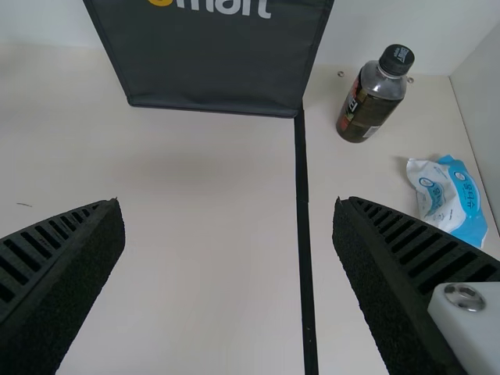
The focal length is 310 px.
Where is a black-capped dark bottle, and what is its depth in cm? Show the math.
Position in the image: (371, 102)
Opposite edges: (353, 142), (400, 44)
Size in the image = √((400 − 353)² + (142 − 44)²) = 109 px
Real size ≈ 16.5 cm
Distance from the camera = focal length × real size / size in the image = 310 × 16.5 / 109 = 46.9 cm
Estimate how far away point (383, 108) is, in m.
0.435
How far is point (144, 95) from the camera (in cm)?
51.0
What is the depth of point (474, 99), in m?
0.544
